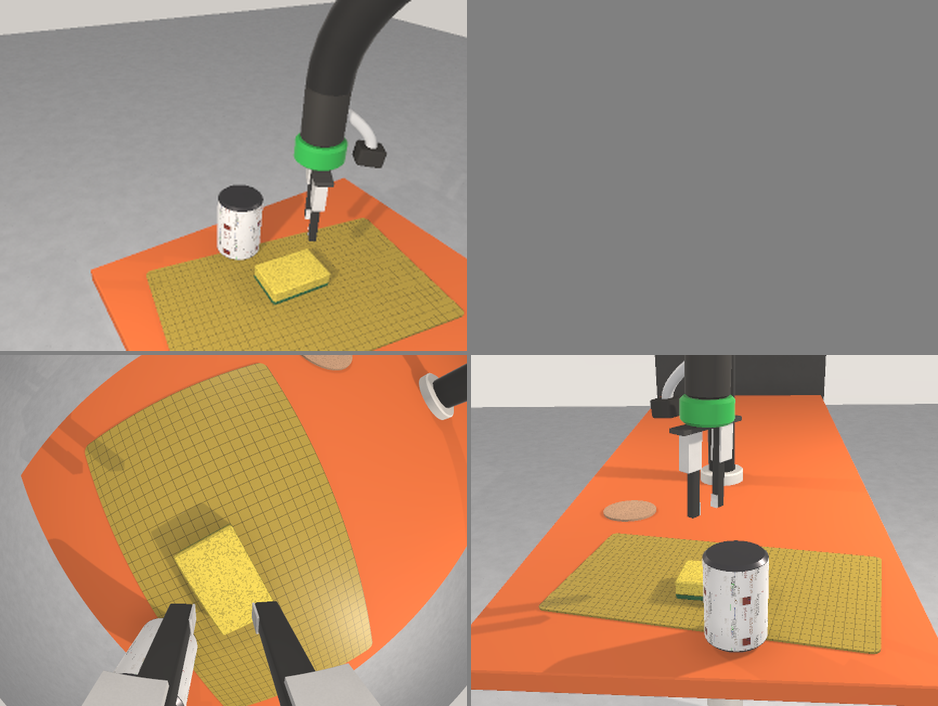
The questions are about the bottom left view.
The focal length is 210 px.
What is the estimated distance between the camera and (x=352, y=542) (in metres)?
0.24

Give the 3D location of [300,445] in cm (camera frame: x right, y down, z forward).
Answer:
(7.5, -9.5, 22.0)

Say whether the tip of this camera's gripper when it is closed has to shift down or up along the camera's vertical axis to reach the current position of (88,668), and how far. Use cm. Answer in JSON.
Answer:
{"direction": "down", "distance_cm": 85.0}

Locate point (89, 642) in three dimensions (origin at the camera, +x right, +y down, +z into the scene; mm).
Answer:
(-838, 655, 934)

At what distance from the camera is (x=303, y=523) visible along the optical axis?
0.23 m

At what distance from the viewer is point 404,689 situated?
1084 millimetres

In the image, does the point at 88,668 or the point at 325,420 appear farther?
the point at 88,668

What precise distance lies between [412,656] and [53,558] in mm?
2493

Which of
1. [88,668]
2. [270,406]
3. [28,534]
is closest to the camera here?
[270,406]

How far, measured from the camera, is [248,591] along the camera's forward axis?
208 millimetres

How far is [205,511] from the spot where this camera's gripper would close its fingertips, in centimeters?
12.8

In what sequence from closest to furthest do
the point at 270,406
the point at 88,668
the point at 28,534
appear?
the point at 270,406 → the point at 28,534 → the point at 88,668

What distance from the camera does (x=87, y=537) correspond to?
0.741 ft

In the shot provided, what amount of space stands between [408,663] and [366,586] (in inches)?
68.37

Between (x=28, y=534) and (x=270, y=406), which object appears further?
(x=28, y=534)

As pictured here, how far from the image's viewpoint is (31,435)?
2.609 feet

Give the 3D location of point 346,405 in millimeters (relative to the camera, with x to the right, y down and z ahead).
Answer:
(146, -161, 218)

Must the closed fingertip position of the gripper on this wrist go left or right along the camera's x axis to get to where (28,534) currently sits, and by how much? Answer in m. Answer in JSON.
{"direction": "left", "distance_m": 1.210}

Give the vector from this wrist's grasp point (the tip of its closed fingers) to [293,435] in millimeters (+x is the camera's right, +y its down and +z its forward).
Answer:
(73, -154, 100)

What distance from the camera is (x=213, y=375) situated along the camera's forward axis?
211 millimetres

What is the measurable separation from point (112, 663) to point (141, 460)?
4.225 ft

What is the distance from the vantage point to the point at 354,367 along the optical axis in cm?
21.2

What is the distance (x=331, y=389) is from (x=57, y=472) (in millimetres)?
382

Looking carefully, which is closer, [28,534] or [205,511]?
[205,511]

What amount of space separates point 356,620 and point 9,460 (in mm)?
1840

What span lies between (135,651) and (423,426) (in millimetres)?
495

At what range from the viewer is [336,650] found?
25.0 cm
